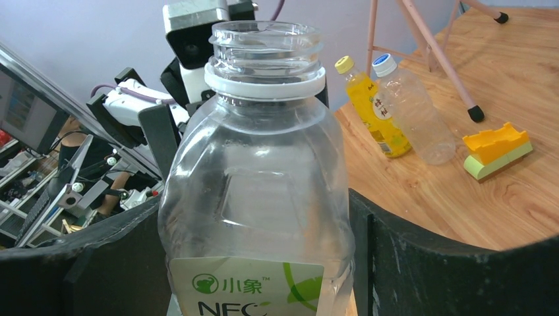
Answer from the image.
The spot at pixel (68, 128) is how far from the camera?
803 millimetres
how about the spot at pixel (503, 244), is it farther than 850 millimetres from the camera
no
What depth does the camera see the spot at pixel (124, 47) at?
717 millimetres
